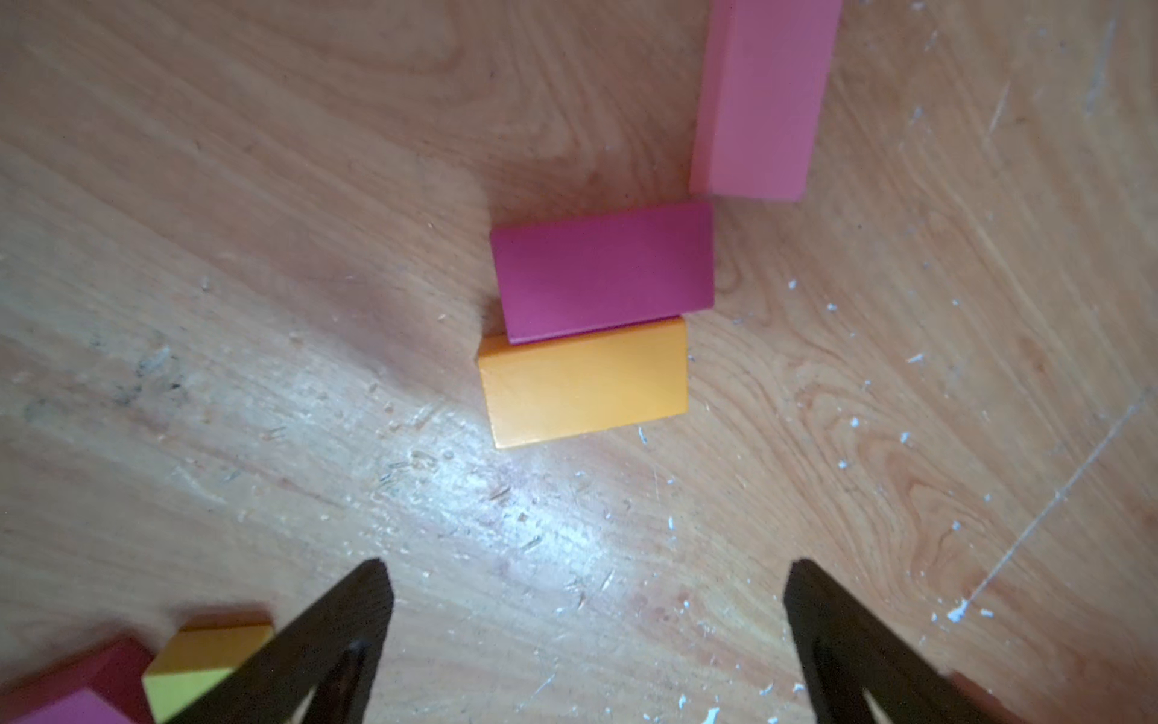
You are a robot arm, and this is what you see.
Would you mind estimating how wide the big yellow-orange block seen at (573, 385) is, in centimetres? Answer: 2.8
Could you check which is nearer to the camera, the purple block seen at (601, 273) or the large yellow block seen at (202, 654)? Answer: purple block
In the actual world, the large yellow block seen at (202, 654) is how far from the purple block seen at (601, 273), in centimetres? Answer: 16.8
